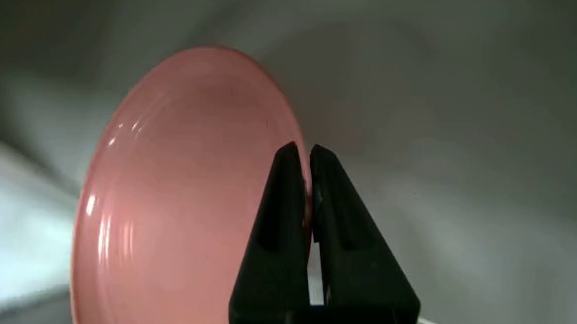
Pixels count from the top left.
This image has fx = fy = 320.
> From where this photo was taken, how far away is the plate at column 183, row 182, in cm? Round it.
17 cm
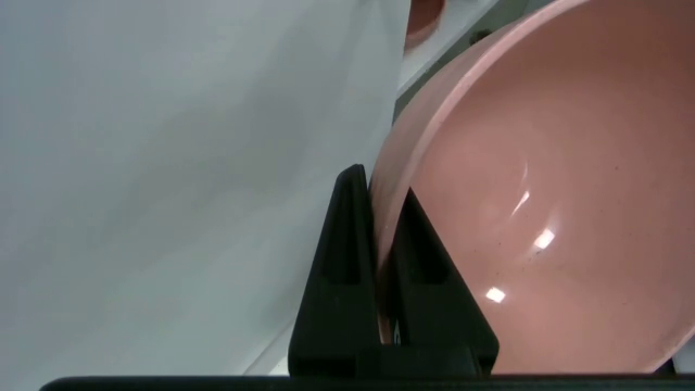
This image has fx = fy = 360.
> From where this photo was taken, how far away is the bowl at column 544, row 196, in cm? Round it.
15 cm
